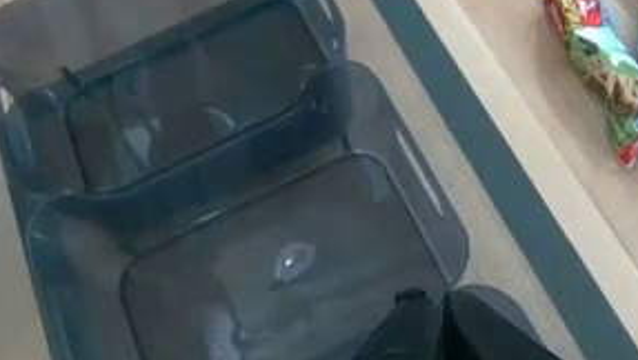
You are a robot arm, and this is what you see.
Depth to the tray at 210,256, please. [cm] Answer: 43.5 cm.
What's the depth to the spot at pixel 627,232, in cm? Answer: 38.9 cm.
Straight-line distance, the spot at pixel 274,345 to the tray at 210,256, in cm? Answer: 6.9 cm.
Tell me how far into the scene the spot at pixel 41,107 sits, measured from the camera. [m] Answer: 0.506 m.
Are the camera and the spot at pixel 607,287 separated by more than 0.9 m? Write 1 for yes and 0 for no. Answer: 0
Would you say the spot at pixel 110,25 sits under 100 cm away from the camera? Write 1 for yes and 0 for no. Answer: 1
